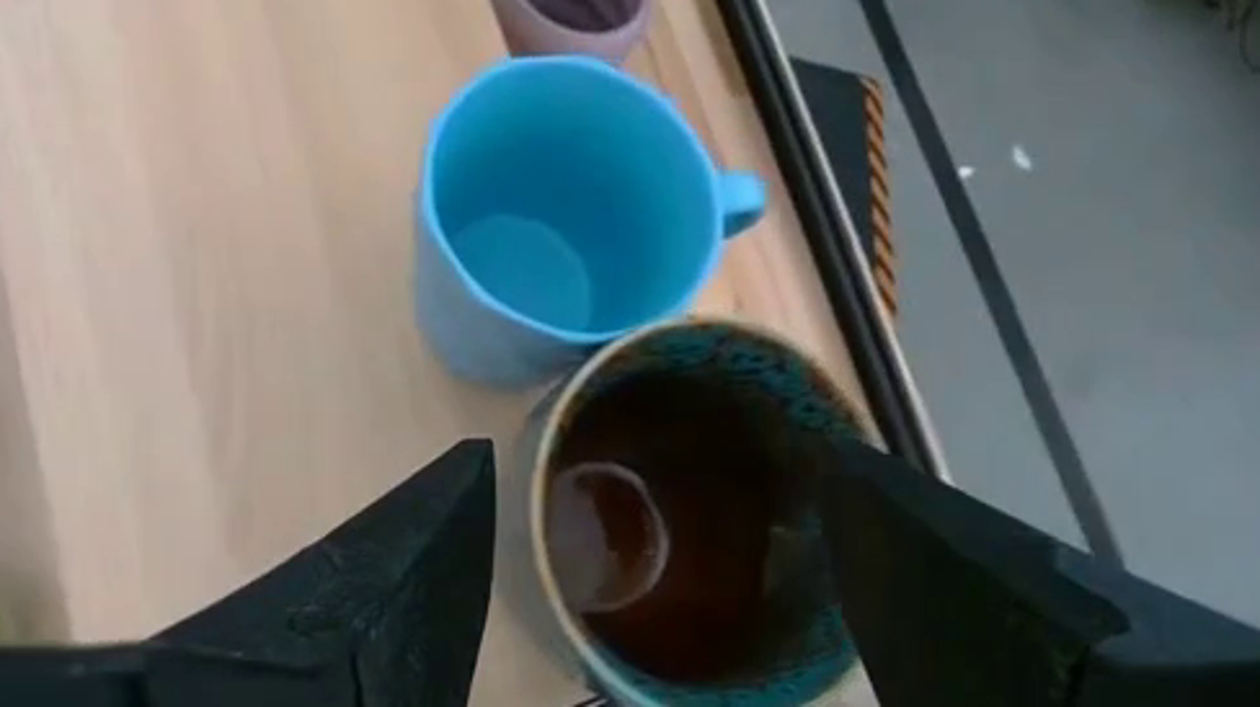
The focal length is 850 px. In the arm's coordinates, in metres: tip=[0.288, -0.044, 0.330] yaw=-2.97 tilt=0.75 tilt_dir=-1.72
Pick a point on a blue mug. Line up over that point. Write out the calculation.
Blue mug: at (579, 205)
Where the gripper would land: (527, 536)
Offset right in the picture ≈ 0.032 m
Offset up in the picture ≈ 0.125 m
Picture right, in the arm's axes = (cos(yaw), sin(yaw)) = (cos(-2.97), sin(-2.97)) = (-0.985, -0.171)
Picture up, in the arm's axes = (-sin(yaw), cos(yaw)) = (0.171, -0.985)
Move = offset right × picture right + offset up × picture up = 0.032 × (-0.985, -0.171) + 0.125 × (0.171, -0.985) = (-0.010, -0.129) m
Goal = tip + move = (0.288, -0.044) + (-0.010, -0.129) = (0.278, -0.173) m
Distance to move = √((-0.010)² + (-0.129)²) = 0.129 m
Lined up before the move (within 0.02 m)? 0.129 ≥ 0.02, so no
